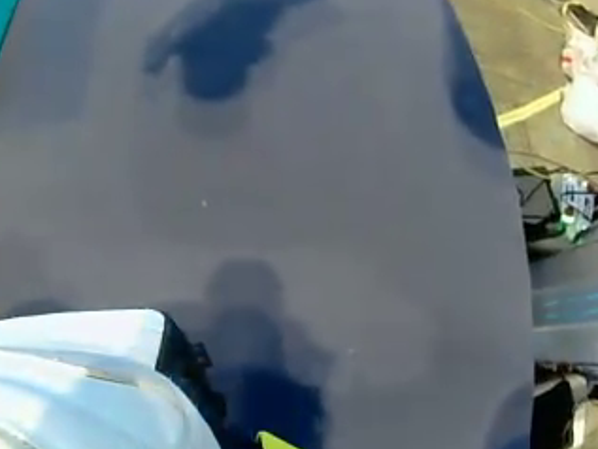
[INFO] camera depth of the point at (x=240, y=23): 0.444 m
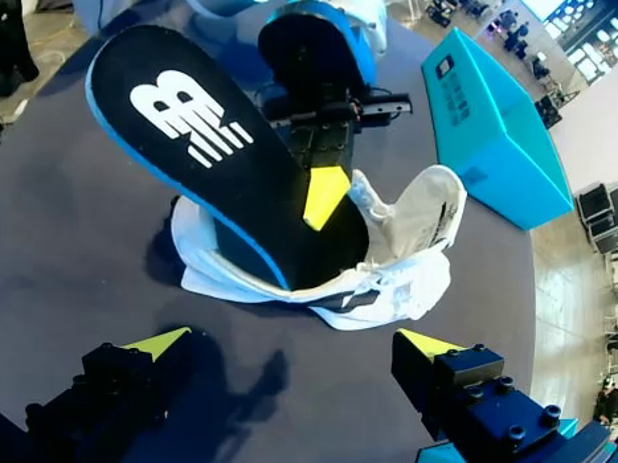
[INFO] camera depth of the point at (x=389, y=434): 0.251 m
